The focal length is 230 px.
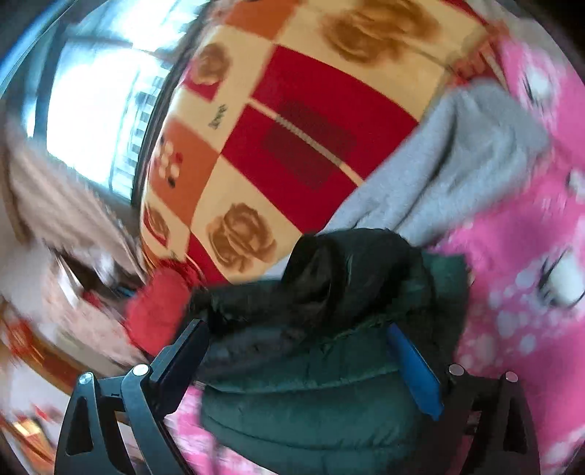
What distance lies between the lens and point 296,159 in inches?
14.14

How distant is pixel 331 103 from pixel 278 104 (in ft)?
0.319

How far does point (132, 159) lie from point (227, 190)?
1.102 meters

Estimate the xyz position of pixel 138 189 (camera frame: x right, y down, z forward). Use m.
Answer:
(-0.832, -0.369, 0.947)

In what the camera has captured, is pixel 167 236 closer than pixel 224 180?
No

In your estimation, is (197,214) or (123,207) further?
(123,207)

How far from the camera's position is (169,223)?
0.622 m

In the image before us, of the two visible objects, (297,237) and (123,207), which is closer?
(297,237)

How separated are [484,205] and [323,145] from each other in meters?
0.254

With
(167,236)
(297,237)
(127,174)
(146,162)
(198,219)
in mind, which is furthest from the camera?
(127,174)

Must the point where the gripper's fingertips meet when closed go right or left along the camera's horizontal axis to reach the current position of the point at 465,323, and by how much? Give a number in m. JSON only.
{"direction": "right", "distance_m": 0.144}

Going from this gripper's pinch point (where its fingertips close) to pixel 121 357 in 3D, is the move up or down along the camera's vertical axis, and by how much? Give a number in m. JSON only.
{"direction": "down", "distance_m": 0.759}

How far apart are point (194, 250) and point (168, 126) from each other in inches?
14.70

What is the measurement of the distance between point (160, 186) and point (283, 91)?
1.498 feet

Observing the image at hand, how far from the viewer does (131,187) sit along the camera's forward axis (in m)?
1.121

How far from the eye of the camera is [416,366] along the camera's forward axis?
0.255 feet

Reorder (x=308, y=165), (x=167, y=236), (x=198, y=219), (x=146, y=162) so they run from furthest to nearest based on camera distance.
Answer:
(x=146, y=162) > (x=167, y=236) > (x=198, y=219) > (x=308, y=165)

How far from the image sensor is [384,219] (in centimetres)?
26.9

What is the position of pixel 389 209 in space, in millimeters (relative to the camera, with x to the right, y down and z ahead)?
(120, -62, 263)

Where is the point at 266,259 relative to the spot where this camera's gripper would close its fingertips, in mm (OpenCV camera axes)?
(-61, -35, 353)

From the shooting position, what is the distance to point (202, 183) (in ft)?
1.577

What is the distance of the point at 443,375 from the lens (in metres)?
0.062

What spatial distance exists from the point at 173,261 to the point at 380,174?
2.378 feet

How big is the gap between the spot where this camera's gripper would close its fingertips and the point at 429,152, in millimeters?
240

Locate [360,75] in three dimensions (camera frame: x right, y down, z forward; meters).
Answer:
(0.098, -0.273, 0.242)

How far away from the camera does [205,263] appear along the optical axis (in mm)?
626

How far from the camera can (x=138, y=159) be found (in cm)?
86.6
